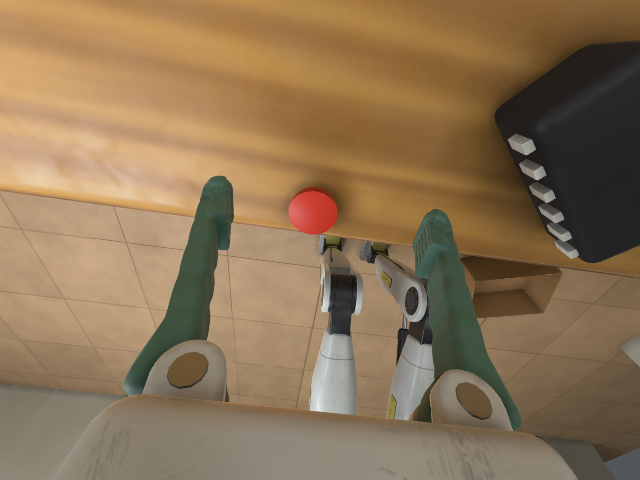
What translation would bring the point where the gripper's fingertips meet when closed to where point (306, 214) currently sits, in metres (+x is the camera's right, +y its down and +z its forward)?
(-0.016, -0.002, 0.029)

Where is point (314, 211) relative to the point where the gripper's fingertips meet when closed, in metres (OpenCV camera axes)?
(-0.010, -0.005, 0.027)

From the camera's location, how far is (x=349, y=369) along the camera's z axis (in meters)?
0.55

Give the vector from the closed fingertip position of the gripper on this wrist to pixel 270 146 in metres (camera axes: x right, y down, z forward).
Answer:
(-0.042, -0.052, 0.017)

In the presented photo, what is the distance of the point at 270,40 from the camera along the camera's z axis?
0.16m

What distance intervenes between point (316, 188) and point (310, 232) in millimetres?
38

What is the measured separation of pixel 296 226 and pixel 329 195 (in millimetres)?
38

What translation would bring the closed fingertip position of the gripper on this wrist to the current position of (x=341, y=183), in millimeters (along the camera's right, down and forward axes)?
(12, -28, 32)

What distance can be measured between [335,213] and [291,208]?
0.116 ft

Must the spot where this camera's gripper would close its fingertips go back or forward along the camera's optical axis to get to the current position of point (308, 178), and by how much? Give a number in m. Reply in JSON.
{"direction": "forward", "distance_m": 0.030}

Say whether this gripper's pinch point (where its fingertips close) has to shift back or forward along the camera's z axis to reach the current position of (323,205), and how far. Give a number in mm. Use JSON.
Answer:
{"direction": "forward", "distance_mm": 25}

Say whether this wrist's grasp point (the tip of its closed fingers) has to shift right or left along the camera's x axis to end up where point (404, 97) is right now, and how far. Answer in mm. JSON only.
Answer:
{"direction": "right", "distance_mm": 51}

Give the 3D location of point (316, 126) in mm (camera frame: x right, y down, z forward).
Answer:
(-2, -81, 184)

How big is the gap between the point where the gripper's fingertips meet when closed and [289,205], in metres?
0.04

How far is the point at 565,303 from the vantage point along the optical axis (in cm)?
128.6

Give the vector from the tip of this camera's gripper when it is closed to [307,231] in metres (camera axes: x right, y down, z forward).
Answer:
(-0.016, 0.011, 0.041)

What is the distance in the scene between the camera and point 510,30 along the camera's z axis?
0.495 ft

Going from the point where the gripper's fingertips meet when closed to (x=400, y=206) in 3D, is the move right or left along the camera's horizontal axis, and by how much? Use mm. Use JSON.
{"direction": "right", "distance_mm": 63}

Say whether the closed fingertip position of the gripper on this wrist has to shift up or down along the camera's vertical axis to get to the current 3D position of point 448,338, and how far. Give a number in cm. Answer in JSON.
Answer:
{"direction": "down", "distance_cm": 5.4}

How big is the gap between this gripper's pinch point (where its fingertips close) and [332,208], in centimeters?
2.9
